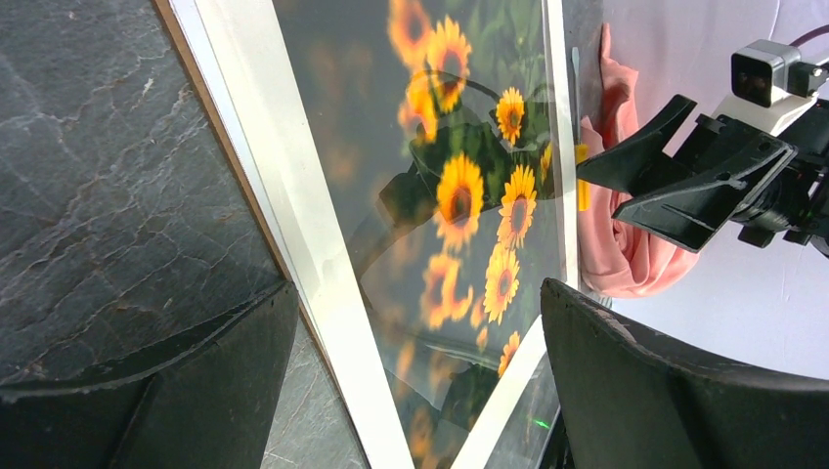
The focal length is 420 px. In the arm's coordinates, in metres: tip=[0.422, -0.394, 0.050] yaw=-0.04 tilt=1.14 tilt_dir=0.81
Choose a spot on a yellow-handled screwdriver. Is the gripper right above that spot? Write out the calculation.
Yellow-handled screwdriver: at (583, 204)
Spot straight below the gripper: (342, 275)
Offset right in the picture ~ 0.353 m
Offset up in the picture ~ 0.010 m
Picture right, in the arm's axes = (cos(yaw), sin(yaw)) = (cos(-0.04), sin(-0.04)) = (0.999, -0.040)
Picture up, in the arm's axes = (-sin(yaw), cos(yaw)) = (0.040, 0.999)
Move = offset right * picture right + offset up * picture up = 0.353 * (0.999, -0.040) + 0.010 * (0.040, 0.999) = (0.353, -0.004) m
New position = tip + move = (0.422, -0.394) + (0.353, -0.004) = (0.775, -0.398) m
Distance to move = sqrt(0.353**2 + (-0.004)**2) = 0.353 m
Lined up (within 0.02 m)? 0.353 >= 0.02, so no
